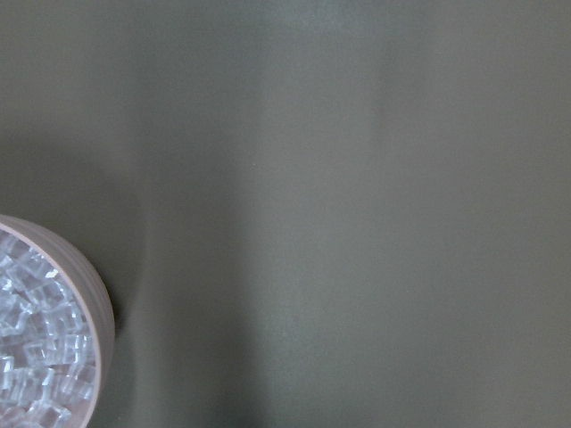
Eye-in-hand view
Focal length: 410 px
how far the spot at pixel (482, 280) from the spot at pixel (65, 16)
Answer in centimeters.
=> 41.8
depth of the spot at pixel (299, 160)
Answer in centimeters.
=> 35.1
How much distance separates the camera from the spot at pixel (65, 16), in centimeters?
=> 33.9
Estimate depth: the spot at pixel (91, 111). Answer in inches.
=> 13.7
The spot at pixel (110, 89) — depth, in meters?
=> 0.346
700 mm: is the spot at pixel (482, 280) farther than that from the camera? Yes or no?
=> No
